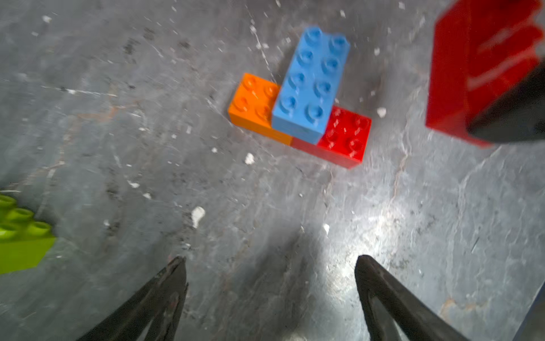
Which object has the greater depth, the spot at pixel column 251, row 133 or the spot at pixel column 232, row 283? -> The spot at pixel column 251, row 133.
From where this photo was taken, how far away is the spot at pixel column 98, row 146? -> Approx. 0.144 metres.
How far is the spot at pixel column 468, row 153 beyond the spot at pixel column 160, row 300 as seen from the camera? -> Approx. 0.069 metres.
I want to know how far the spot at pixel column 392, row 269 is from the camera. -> Approx. 0.128 metres.
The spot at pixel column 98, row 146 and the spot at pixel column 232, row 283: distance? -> Approx. 0.137 metres.
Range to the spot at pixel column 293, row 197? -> Approx. 0.138 metres.
